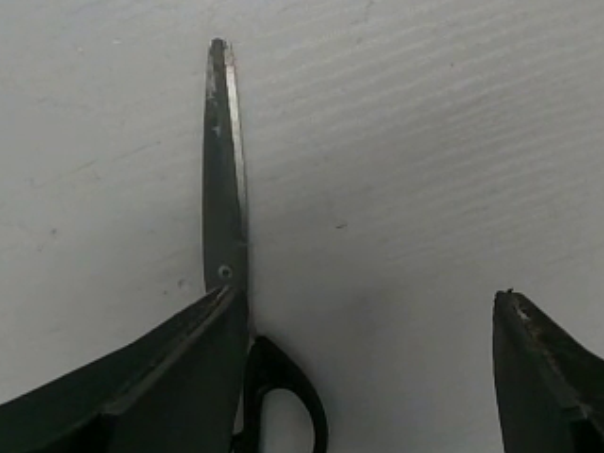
The point at (261, 138) is at a depth of nine inches.
Measured in 3D, the distance from the point at (423, 116) to the point at (525, 210) is two inches.
The depth at the point at (525, 210) is nine inches.
From the lens, the point at (423, 116) is about nine inches away.
In the real scene, the point at (261, 138) and the point at (470, 401) are separated by five inches, point to point.
From the point at (70, 250) to the point at (85, 170) it is one inch.
The z-distance from the camera to the point at (70, 250) is ten inches.
